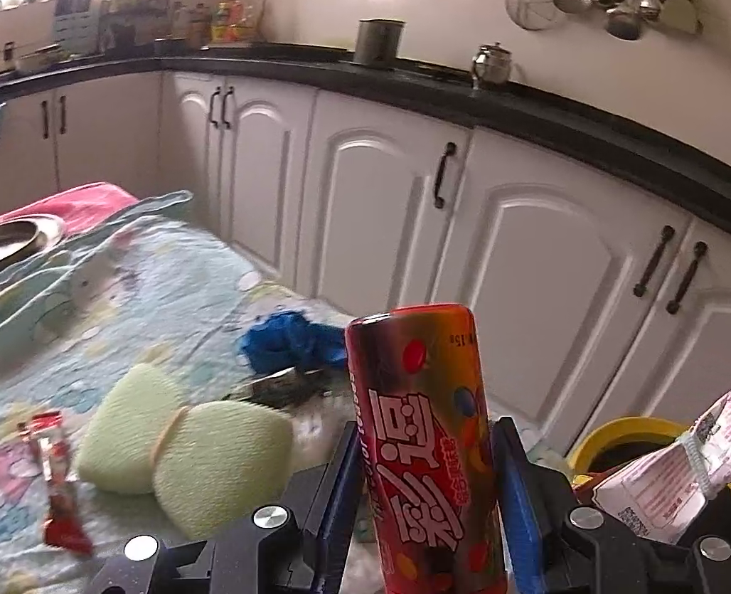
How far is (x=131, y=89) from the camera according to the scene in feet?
4.109

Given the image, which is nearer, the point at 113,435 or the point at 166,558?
the point at 166,558

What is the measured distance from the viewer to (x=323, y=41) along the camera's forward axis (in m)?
1.523

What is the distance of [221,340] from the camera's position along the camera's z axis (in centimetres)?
33.9

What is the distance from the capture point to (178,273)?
1.340ft

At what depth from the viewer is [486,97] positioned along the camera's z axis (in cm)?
71.0

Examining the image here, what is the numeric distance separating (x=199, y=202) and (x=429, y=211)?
35.91 inches

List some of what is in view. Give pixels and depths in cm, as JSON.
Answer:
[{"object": "dark wrapper", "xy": [282, 387], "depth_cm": 25.2}, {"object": "red candy tube", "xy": [428, 478], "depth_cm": 9.3}, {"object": "pink-and-white packet", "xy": [709, 449], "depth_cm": 12.6}]

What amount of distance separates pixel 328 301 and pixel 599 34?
1.041 m

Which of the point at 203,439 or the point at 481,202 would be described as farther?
the point at 481,202

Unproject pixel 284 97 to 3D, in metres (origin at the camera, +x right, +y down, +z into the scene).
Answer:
(-0.207, -0.486, 0.980)

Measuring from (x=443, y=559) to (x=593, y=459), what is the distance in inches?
13.20

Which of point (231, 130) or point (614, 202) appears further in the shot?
point (231, 130)

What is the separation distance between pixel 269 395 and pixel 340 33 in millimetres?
1616

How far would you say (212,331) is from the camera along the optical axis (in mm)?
348

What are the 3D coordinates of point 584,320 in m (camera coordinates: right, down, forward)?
(0.371, 0.036, 0.681)

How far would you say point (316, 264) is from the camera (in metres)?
1.097

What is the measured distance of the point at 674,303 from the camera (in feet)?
1.816
